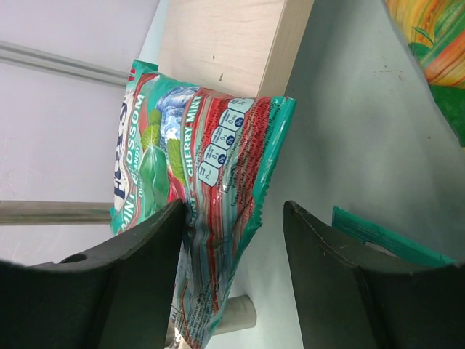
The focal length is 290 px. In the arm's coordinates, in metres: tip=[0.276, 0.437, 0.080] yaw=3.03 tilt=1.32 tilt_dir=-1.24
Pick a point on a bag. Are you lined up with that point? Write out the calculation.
Bag: pixel (197, 145)
Where the gripper would land if it went straight down: (233, 208)
Gap right in the picture: about 0.010 m, after correcting for the viewing angle (in raw pixels, the point is left of the landing spot)
Gap up in the picture: about 0.028 m
Picture right, in the arm's axes = (cos(yaw), sin(yaw)) = (cos(3.03), sin(3.03)) = (-0.994, 0.111)
Picture up, in the arm's axes = (-sin(yaw), cos(yaw)) = (-0.111, -0.994)
Move = gap right * picture right + gap up * picture up = 0.010 * (-0.994, 0.111) + 0.028 * (-0.111, -0.994) = (-0.013, -0.027) m
New position = tip + move = (0.276, 0.437) + (-0.013, -0.027) = (0.263, 0.410) m
Distance to move = sqrt((-0.013)^2 + (-0.027)^2) = 0.030 m
Lined up (within 0.02 m)? 0.030 >= 0.02, so no
